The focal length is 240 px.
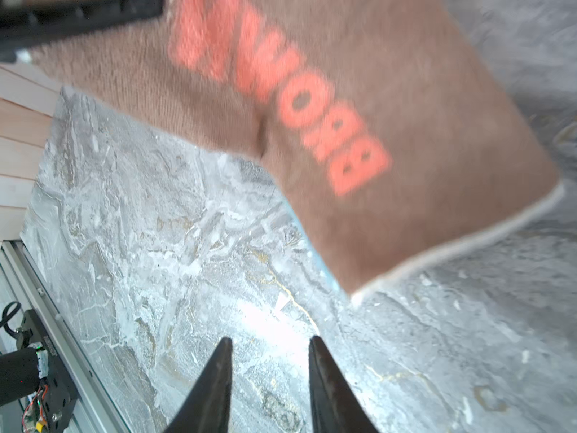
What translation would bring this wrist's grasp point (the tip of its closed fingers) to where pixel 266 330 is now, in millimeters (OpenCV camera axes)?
(-11, 39, 106)

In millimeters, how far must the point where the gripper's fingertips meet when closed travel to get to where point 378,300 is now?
100

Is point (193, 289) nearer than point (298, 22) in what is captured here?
No

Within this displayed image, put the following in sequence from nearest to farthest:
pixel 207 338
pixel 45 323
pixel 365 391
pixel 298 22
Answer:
pixel 298 22
pixel 365 391
pixel 207 338
pixel 45 323

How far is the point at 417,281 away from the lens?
0.525 feet

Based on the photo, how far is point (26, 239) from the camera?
0.428 m

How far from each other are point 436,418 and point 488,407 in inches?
1.08

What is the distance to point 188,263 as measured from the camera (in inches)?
9.60

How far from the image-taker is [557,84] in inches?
5.53

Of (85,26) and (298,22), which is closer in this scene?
(85,26)

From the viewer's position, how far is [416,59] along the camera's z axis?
0.433 feet

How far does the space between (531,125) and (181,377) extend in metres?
0.324

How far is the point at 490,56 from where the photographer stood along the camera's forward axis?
0.502ft

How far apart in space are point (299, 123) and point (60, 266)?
0.448 metres

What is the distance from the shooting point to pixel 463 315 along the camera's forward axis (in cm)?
14.9

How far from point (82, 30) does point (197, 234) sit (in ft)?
0.577

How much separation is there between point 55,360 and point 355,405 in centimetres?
47.3

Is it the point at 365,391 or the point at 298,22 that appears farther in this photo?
the point at 365,391

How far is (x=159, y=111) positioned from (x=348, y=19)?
0.383 ft

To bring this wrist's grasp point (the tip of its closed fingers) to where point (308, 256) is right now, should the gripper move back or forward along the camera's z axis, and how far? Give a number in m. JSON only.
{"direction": "forward", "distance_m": 0.096}

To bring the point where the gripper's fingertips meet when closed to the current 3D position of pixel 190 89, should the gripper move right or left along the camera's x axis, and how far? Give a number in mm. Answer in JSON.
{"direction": "left", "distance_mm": 46}

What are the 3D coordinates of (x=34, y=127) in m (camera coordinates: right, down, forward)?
(-0.520, -0.170, 0.454)

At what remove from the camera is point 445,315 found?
0.501 ft

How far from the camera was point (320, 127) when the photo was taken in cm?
14.6

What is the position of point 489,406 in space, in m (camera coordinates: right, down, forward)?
(0.109, 0.097, 0.142)

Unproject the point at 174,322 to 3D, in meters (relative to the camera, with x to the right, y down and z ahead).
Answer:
(-0.120, 0.103, 0.246)

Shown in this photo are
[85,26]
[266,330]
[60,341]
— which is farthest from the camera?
[60,341]
